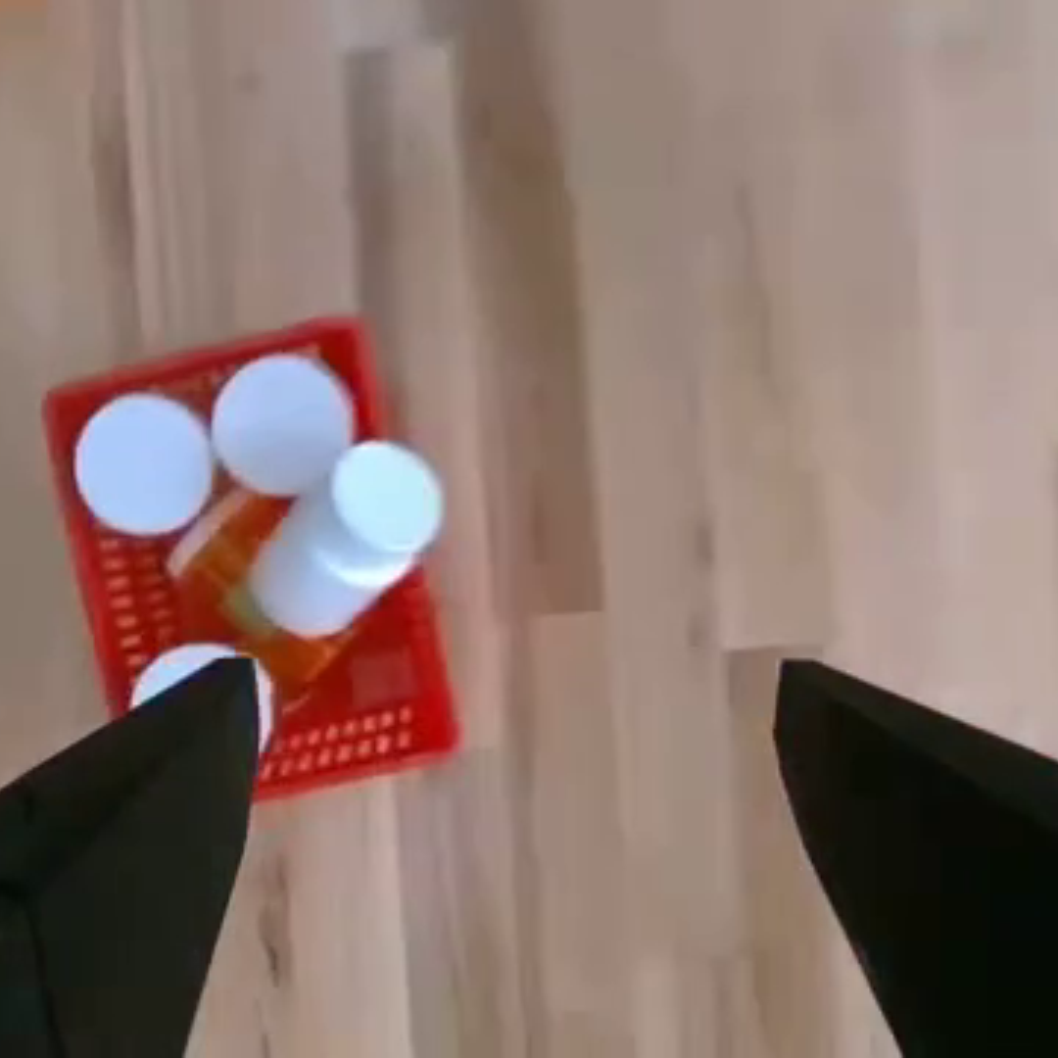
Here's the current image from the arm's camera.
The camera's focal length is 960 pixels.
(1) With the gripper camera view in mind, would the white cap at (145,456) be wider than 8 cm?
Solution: No.
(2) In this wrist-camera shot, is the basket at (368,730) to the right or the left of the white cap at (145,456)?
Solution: Right.
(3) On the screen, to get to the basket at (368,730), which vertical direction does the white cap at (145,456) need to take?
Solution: Down.
